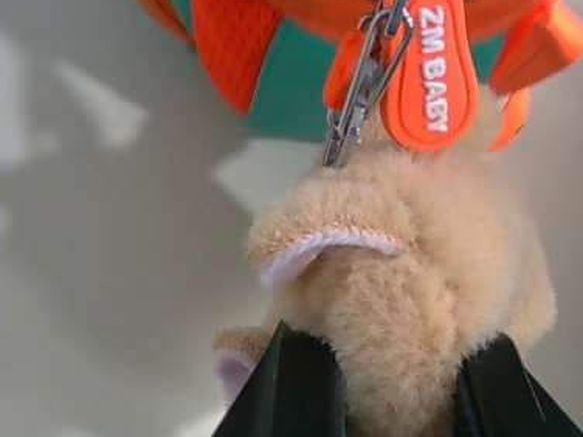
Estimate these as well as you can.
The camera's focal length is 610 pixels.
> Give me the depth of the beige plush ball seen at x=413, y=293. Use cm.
Approximately 7 centimetres.
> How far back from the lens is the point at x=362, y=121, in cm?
I'd say 9 centimetres.
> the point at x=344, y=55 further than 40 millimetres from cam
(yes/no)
yes
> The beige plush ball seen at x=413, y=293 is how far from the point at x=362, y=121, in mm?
27 millimetres or so.
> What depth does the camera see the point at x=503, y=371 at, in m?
Somewhere near 0.07 metres.
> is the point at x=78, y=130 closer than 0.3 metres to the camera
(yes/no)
yes
